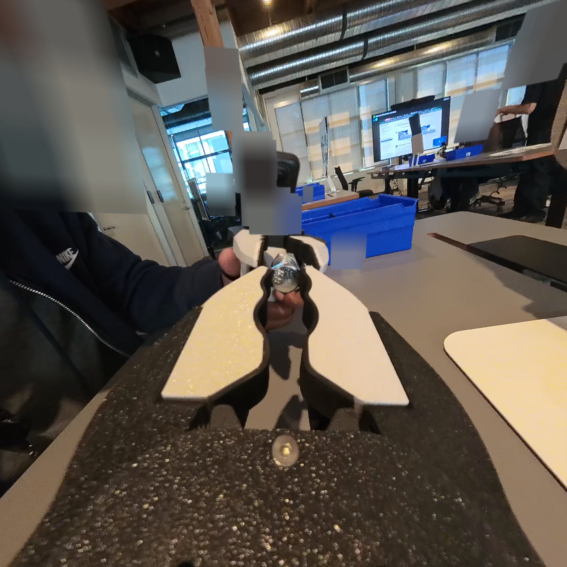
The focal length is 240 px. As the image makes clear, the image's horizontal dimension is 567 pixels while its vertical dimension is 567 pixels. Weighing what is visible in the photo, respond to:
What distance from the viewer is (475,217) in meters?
0.618

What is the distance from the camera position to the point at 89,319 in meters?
0.326

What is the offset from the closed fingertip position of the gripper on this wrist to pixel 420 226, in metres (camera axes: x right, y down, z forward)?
(0.379, -0.151, 0.513)

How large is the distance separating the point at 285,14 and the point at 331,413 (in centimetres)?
566.3

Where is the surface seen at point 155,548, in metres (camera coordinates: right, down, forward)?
(-0.020, 0.042, 0.038)

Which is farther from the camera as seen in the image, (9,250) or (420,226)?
(420,226)

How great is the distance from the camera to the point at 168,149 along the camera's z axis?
384.0cm

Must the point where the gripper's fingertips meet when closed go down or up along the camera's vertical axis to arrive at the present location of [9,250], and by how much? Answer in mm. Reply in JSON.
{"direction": "up", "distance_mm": 29}

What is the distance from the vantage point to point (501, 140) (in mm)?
3051

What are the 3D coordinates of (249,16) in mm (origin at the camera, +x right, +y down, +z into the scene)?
(-511, -4073, 3624)

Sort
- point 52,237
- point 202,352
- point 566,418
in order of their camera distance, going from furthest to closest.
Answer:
point 52,237
point 566,418
point 202,352

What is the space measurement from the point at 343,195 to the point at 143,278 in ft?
5.675

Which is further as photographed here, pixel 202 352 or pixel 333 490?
pixel 202 352

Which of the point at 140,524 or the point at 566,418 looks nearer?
the point at 140,524

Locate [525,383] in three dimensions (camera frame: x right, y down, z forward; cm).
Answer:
(19.4, 8.0, 19.0)

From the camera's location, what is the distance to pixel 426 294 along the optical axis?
13.48 inches

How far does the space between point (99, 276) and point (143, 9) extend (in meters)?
4.731

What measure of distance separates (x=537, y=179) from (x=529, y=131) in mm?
626

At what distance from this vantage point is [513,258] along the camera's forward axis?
382 millimetres

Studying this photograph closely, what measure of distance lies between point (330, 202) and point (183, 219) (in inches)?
115.98

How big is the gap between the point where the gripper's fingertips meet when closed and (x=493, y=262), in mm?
418

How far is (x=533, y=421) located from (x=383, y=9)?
5.319 m

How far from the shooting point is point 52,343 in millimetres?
285

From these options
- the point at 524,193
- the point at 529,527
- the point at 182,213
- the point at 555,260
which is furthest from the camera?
the point at 182,213

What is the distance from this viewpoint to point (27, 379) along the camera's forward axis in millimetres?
255

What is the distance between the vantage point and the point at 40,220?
0.314 meters

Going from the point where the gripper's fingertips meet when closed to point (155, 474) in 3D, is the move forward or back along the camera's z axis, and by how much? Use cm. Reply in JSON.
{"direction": "back", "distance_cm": 9.9}
